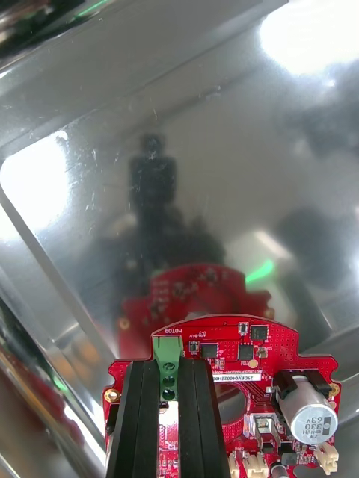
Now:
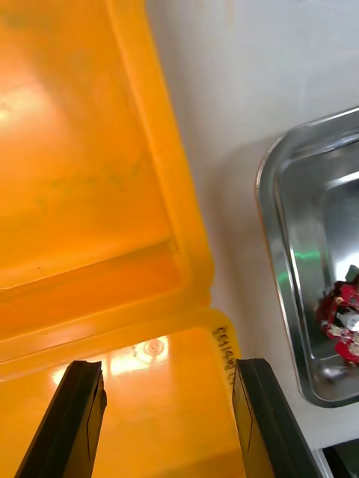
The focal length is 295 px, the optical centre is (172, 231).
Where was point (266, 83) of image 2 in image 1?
out of view
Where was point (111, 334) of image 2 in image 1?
out of view
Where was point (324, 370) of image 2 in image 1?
out of view
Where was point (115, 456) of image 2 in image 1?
out of view
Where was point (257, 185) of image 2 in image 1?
out of view
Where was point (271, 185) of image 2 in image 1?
out of view
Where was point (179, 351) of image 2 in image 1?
out of view
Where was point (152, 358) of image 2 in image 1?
out of view
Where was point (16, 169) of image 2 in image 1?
out of view
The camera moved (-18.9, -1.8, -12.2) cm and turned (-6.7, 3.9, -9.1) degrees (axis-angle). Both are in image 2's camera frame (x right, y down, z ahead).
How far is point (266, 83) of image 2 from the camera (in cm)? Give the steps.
Match in image 1: out of view, so can't triangulate
Estimated depth ≈ 20.2 cm
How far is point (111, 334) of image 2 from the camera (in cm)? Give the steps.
Match in image 1: out of view, so can't triangulate
Estimated depth ≈ 18.1 cm
